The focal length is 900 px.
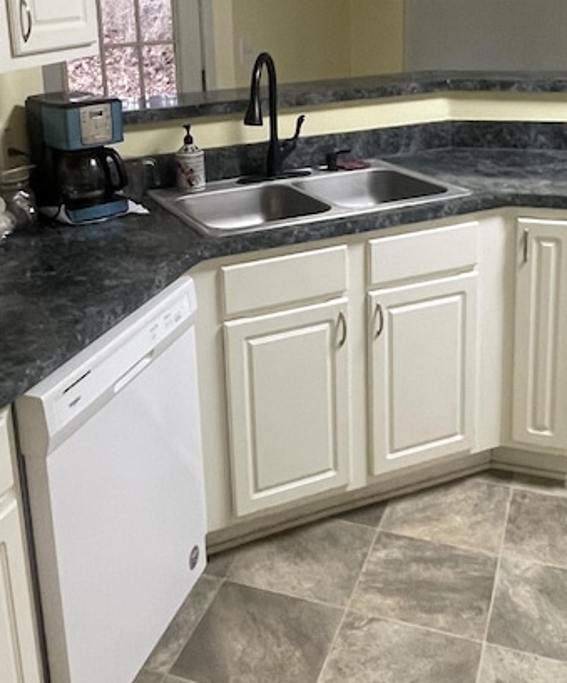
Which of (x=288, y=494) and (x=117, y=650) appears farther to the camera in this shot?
(x=288, y=494)

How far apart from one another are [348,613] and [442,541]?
407 millimetres

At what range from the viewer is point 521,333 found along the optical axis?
265 centimetres

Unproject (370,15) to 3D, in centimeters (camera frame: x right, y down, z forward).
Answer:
(62, -231, 620)

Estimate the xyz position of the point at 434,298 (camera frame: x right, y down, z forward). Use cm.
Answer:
(42, -12, 250)

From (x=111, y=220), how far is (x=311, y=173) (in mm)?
721

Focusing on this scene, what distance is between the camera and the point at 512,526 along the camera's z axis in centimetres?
263

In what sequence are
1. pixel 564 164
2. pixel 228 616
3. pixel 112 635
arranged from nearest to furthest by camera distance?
1. pixel 112 635
2. pixel 228 616
3. pixel 564 164

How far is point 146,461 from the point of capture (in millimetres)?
1891

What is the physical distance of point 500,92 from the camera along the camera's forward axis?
294 centimetres

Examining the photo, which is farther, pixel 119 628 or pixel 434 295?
pixel 434 295

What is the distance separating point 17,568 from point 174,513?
549mm

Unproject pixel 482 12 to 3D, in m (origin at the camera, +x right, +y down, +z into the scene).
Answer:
(1.35, -2.22, 5.92)

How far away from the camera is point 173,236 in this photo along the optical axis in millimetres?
2153

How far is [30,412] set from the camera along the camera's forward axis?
4.87 feet

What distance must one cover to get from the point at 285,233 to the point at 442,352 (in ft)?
2.14

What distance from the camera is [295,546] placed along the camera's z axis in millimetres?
2557

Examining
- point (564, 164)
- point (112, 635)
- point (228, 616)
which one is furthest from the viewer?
point (564, 164)

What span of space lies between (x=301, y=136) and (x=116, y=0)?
5.84 ft

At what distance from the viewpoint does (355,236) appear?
232cm

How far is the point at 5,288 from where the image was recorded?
1.85 meters

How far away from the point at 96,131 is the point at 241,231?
45cm
